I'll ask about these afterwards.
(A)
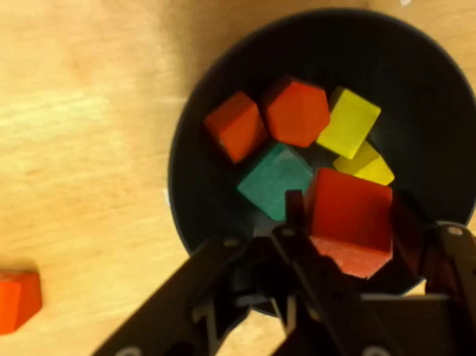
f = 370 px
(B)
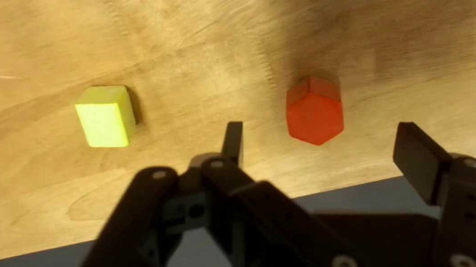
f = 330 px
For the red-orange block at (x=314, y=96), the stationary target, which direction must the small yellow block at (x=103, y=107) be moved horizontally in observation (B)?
Right
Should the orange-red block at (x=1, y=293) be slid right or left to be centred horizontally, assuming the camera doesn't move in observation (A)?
Right
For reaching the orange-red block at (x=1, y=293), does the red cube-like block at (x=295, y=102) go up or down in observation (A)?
Down
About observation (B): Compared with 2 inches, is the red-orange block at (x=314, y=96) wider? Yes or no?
No
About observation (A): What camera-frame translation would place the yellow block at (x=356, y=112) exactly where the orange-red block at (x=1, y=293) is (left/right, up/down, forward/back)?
8.6 inches to the left, then 4.4 inches down, then 0.1 inches forward
